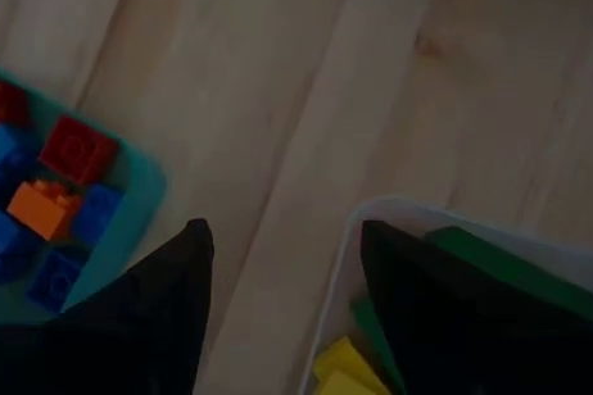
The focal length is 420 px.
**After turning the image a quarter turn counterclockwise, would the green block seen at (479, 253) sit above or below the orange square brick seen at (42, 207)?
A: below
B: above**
B: above

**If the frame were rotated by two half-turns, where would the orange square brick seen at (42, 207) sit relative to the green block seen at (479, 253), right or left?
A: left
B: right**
A: left

